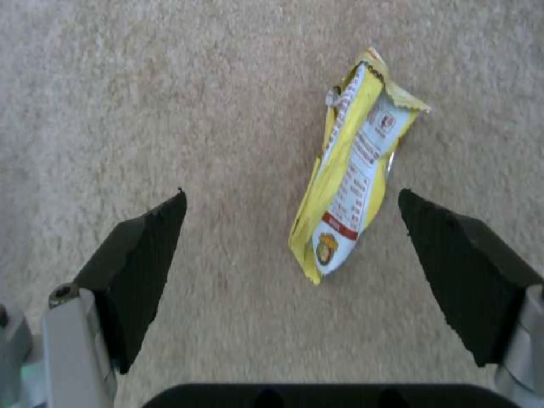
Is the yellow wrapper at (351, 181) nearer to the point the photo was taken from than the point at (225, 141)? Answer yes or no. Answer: Yes.
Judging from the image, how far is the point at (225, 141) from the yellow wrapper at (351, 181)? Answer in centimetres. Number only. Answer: 9
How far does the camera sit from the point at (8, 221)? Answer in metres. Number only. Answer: 0.21
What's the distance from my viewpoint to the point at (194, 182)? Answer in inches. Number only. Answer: 7
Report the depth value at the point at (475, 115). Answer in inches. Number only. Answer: 6
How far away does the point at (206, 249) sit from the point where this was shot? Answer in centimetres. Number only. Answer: 18
